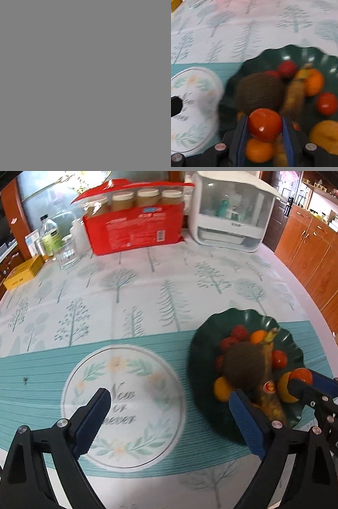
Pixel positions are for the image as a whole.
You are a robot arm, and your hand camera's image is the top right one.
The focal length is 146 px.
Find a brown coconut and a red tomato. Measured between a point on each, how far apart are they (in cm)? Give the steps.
Brown coconut: at (258, 92), depth ≈ 17.9 cm
Red tomato: at (264, 125), depth ≈ 10.6 cm
Gap in the image plane ≈ 2.1 cm
Depth gap = 17.9 - 10.6 = 7.3 cm
Straight-line distance = √(gap in the image plane² + depth gap²) = √(2.1² + 7.3²) = 7.6 cm
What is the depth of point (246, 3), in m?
0.434
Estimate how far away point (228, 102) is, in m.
0.237
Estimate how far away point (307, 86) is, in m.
0.210
